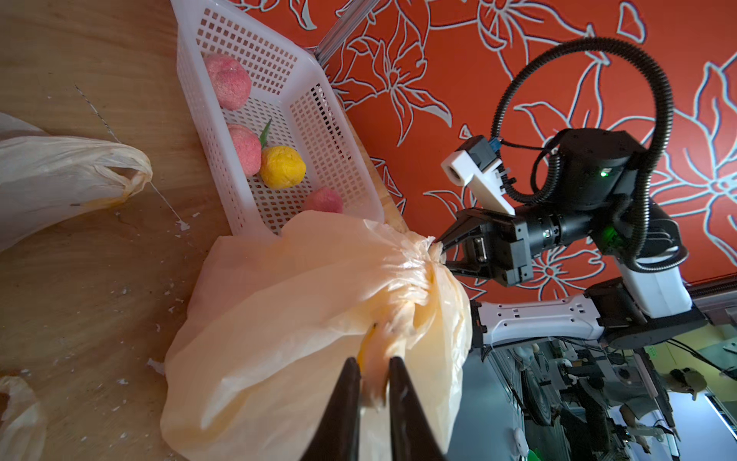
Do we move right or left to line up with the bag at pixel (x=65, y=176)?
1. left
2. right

1

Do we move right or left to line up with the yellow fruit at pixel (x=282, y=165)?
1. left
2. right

1

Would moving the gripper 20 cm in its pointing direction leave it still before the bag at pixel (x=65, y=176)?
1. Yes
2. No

2

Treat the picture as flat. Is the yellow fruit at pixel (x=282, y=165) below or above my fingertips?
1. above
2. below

1

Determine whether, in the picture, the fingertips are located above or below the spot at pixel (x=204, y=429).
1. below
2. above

2

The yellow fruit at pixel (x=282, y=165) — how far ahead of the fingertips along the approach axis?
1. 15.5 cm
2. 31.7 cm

2

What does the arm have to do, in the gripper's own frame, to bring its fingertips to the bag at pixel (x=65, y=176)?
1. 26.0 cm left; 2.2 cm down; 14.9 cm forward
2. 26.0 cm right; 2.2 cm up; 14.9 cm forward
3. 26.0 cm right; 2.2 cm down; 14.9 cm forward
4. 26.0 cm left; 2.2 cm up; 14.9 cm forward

4

